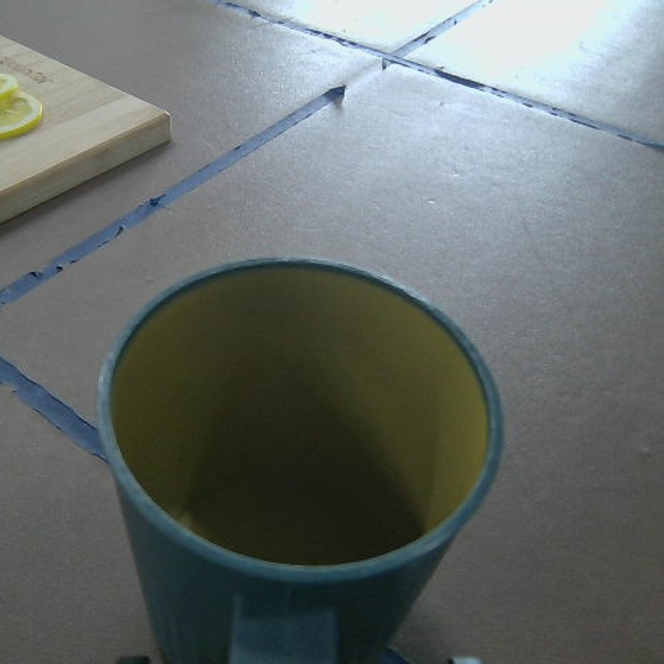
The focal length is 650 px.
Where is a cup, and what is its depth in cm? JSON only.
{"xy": [306, 385], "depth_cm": 18.4}
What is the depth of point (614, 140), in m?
0.422
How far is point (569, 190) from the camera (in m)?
0.375
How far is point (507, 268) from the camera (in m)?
0.319
